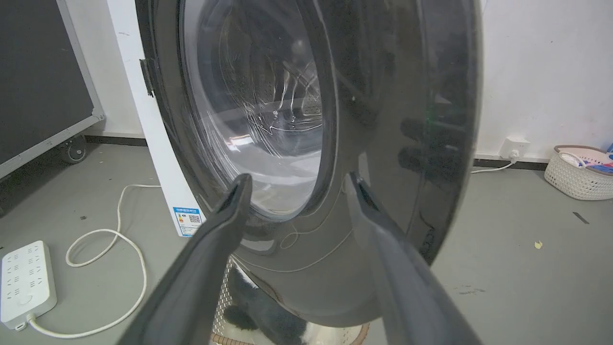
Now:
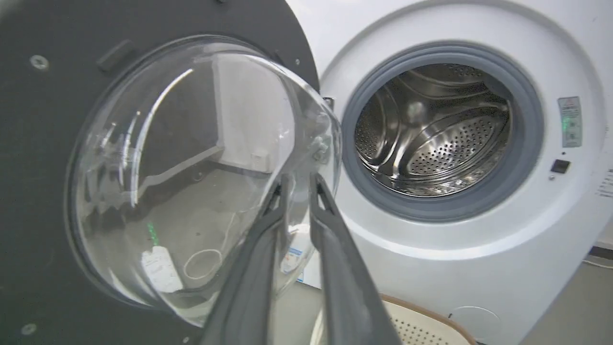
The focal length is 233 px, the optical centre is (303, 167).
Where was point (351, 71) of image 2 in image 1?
out of view
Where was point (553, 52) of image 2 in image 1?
out of view
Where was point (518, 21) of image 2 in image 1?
out of view
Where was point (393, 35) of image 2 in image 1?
out of view
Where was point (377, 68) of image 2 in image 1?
out of view
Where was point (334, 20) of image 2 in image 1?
out of view
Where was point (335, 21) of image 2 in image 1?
out of view
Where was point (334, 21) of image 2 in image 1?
out of view
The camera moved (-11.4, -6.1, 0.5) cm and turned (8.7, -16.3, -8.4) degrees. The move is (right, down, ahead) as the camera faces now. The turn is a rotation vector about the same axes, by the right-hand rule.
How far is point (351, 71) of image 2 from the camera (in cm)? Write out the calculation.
Same point in image 1: out of view, so can't triangulate
Depth ~ 42.3 cm
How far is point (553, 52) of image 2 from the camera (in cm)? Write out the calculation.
Same point in image 1: out of view, so can't triangulate
Depth ~ 30.8 cm
